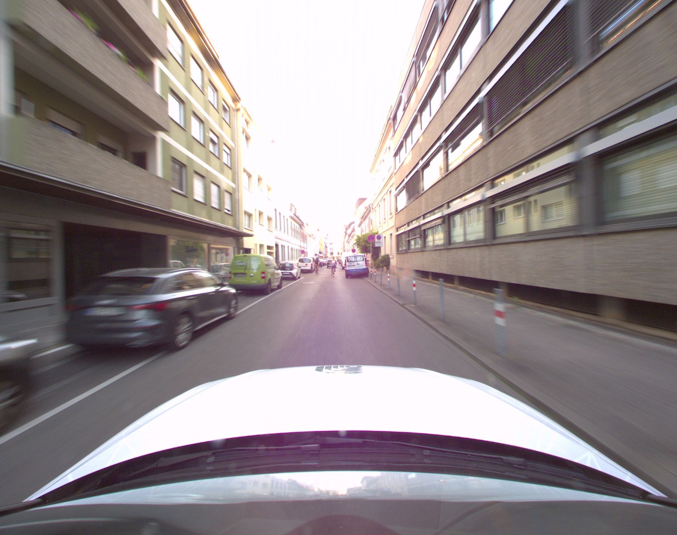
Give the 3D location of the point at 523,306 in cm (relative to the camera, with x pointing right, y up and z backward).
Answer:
(472, -98, -742)

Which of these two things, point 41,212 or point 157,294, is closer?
point 157,294

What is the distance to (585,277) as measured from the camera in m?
5.50

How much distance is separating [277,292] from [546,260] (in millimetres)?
10207

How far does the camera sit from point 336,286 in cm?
1574

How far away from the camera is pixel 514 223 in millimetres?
25909

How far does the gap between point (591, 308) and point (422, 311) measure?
11.2ft

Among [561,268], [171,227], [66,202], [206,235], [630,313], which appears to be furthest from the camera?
[206,235]

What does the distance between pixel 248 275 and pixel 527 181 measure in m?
10.3

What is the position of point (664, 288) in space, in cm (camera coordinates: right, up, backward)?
(468, -29, -419)

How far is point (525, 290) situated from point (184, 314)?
8346mm

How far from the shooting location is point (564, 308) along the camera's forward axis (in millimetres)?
6512

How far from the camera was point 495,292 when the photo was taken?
9.35m

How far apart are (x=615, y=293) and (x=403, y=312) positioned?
4.21 meters

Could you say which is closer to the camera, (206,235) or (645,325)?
(645,325)

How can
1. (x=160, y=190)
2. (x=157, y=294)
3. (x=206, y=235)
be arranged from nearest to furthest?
(x=157, y=294)
(x=160, y=190)
(x=206, y=235)

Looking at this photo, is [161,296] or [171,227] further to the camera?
[171,227]

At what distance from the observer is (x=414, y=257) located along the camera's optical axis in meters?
17.5

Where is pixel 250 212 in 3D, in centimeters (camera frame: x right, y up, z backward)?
(-666, 410, -2131)

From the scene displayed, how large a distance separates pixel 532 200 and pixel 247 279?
34.1 ft

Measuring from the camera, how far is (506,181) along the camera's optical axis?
7.57m

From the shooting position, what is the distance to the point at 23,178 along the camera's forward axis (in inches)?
206

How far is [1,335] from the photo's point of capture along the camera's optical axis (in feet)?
9.02
